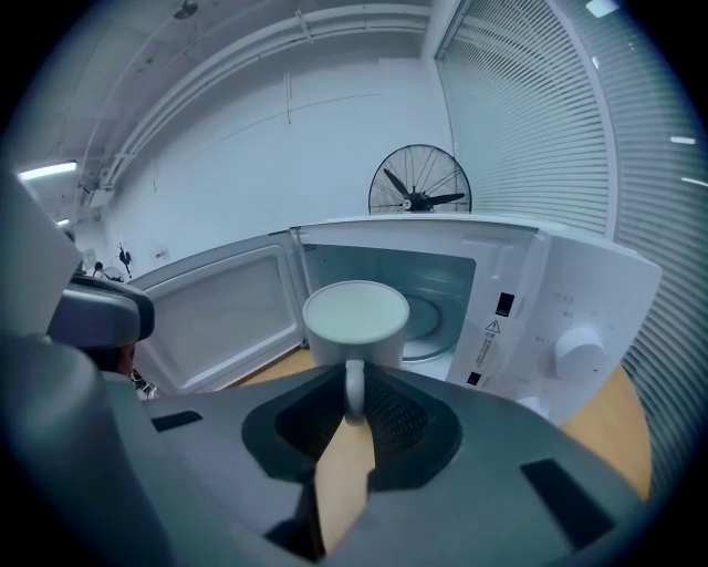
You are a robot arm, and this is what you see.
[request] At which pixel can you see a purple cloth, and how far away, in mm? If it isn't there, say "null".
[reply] null
[request] Is point (490, 184) nearer to the point the photo was taken from than point (291, 234)?
[reply] Nope.
[request] Find a handle. Give the pixel, then the depth in mm. If it isn't there, say "null".
[reply] (355, 381), 97 mm
[request] farther from camera: point (410, 131) or point (423, 367)?
[reply] Point (410, 131).
